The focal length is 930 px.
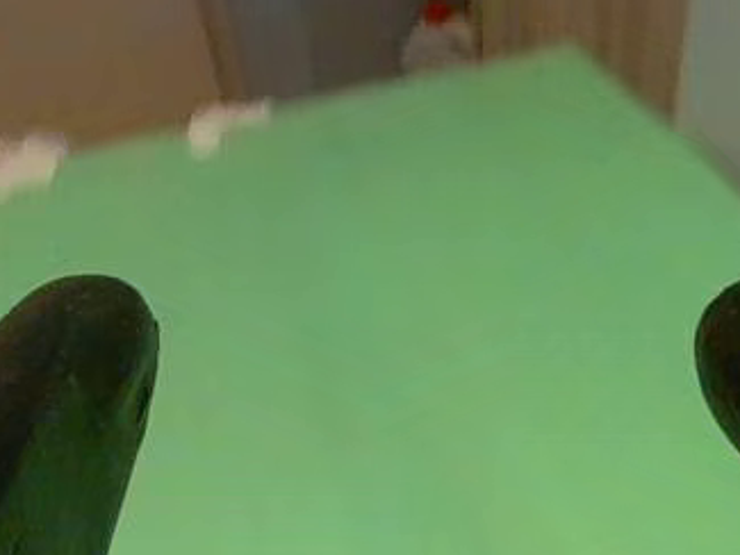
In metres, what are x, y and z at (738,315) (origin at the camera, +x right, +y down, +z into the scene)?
(0.038, 0.004, 0.095)

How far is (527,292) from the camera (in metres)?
0.373

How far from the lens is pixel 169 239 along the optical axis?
0.442 m

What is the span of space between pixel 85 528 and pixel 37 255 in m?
0.392

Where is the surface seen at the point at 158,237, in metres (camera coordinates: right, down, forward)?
(-0.102, -0.019, 0.446)

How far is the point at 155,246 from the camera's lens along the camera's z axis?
1.445 feet

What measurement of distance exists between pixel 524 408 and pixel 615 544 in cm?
6.2

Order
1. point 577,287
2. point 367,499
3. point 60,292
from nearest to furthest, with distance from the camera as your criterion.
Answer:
point 60,292 → point 367,499 → point 577,287

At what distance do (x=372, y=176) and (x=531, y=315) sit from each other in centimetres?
13.6

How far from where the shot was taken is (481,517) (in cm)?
28.9

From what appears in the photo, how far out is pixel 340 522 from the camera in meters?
0.296

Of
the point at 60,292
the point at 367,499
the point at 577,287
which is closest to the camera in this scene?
the point at 60,292

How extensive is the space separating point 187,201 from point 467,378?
198 mm

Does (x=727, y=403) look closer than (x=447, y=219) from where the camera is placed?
Yes

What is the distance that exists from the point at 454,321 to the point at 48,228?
0.225 m

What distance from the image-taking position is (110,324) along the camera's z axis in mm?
91

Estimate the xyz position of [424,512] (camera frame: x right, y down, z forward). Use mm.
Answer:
(17, 75, 294)

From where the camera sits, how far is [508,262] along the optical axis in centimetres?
39.1

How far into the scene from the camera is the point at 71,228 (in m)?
0.465

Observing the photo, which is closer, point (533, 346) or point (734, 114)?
point (533, 346)

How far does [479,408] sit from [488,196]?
13.7 centimetres

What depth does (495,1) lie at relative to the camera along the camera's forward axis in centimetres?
91.9

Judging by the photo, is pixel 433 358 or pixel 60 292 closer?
pixel 60 292
